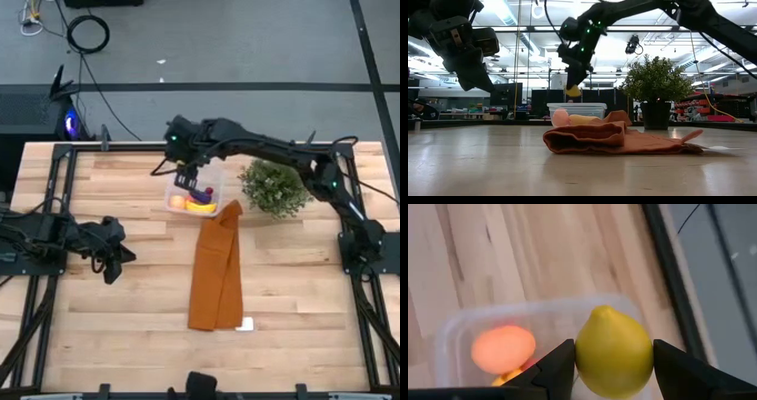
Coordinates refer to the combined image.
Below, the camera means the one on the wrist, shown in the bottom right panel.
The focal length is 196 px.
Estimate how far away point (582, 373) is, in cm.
10.4
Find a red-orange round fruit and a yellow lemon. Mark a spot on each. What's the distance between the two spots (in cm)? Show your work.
Red-orange round fruit: at (503, 349), depth ≈ 18.4 cm
Yellow lemon: at (613, 334), depth ≈ 9.6 cm
Gap in the image plane ≈ 10.1 cm
Depth gap = 18.4 − 9.6 = 8.8 cm
Total distance = √(gap in the image plane² + depth gap²) = √(10.1² + 8.8²) = 13.4 cm
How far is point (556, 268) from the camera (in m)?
0.252
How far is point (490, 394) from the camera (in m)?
0.035
